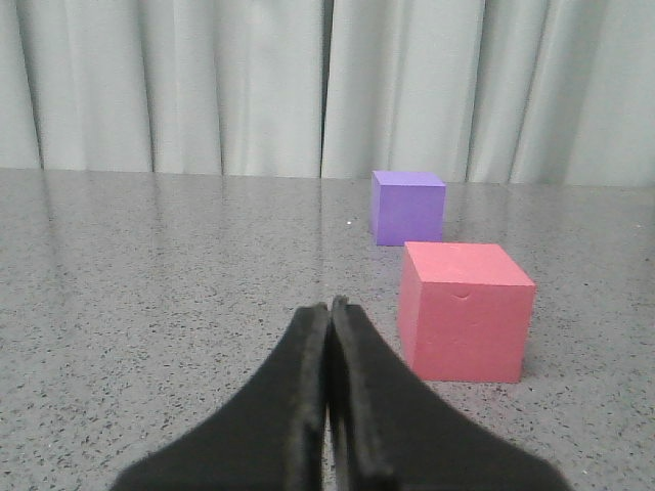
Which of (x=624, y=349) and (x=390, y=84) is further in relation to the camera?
(x=390, y=84)

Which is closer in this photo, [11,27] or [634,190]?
[11,27]

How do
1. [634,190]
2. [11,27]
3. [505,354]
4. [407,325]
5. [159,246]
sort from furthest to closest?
1. [634,190]
2. [11,27]
3. [159,246]
4. [407,325]
5. [505,354]

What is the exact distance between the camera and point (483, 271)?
274mm

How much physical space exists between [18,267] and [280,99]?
0.40 meters

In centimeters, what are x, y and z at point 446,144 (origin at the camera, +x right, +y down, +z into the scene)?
(16.7, -11.0, 71.0)

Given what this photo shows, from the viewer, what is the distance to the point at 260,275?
1.316ft

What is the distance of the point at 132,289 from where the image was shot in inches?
14.59

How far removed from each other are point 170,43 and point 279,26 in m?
0.15

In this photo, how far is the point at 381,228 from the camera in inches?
18.44

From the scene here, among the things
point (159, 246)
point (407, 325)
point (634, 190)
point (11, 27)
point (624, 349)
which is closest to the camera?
point (407, 325)

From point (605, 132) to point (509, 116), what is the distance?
0.15 meters

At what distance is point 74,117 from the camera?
70.1 centimetres

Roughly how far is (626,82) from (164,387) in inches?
28.37

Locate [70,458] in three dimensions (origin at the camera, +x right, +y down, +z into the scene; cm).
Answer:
(-11.1, 10.2, 21.8)

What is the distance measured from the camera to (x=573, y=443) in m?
0.24

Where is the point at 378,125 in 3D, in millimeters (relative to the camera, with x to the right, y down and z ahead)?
(72, -141, 727)

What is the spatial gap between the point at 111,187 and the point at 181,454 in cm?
64.0

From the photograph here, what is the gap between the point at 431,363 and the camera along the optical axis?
277mm

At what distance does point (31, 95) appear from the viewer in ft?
2.27

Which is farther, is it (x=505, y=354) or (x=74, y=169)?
(x=74, y=169)

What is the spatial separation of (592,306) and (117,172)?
2.040 ft

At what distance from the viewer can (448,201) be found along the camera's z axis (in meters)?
0.63
